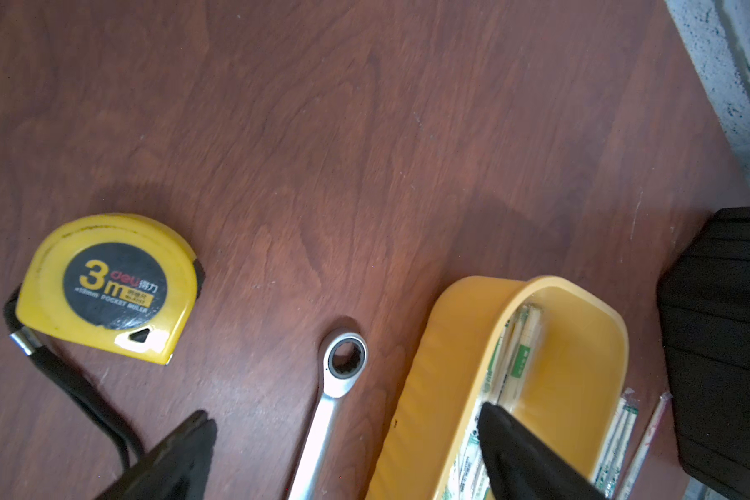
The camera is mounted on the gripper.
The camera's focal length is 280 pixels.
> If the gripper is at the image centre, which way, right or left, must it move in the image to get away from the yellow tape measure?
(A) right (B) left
A
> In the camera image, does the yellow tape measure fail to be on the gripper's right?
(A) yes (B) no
A
